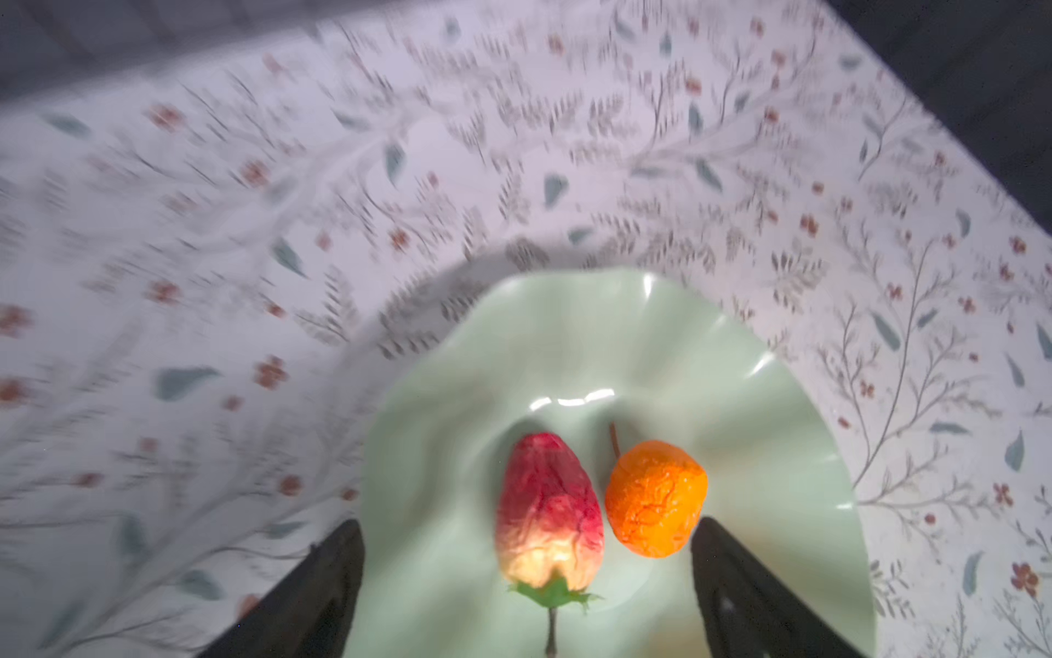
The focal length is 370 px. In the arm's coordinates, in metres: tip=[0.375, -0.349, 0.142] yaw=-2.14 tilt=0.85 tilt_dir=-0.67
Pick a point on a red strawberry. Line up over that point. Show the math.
Red strawberry: pixel (549, 508)
Spot straight below the gripper: (503, 518)
Offset right in the image ~ 0.020 m
Offset up in the image ~ 0.004 m
Image right, in the arm's axes = (cos(yaw), sin(yaw)) = (cos(-2.14), sin(-2.14)) = (-0.539, -0.842)
Image up, in the arm's axes = (-sin(yaw), cos(yaw)) = (0.842, -0.539)
Move = offset right * image right + offset up * image up = 0.020 * (-0.539, -0.842) + 0.004 * (0.842, -0.539) = (-0.007, -0.019) m
New position = tip + move = (0.375, -0.349) + (-0.007, -0.019) = (0.368, -0.368) m
Length of the move = sqrt((-0.007)**2 + (-0.019)**2) = 0.02025 m
Lined up before the move (within 0.02 m)? 0.02025 >= 0.02, so no
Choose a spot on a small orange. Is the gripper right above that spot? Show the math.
Small orange: pixel (655, 498)
Spot straight below the gripper: (503, 518)
Offset right in the image ~ 0.070 m
Offset up in the image ~ 0.007 m
Image right, in the arm's axes = (cos(yaw), sin(yaw)) = (cos(-2.14), sin(-2.14)) = (-0.539, -0.842)
Image up, in the arm's axes = (-sin(yaw), cos(yaw)) = (0.842, -0.539)
Move = offset right * image right + offset up * image up = 0.070 * (-0.539, -0.842) + 0.007 * (0.842, -0.539) = (-0.032, -0.063) m
New position = tip + move = (0.375, -0.349) + (-0.032, -0.063) = (0.343, -0.412) m
Length of the move = sqrt((-0.032)**2 + (-0.063)**2) = 0.071 m
Lined up (within 0.02 m)? 0.071 >= 0.02, so no
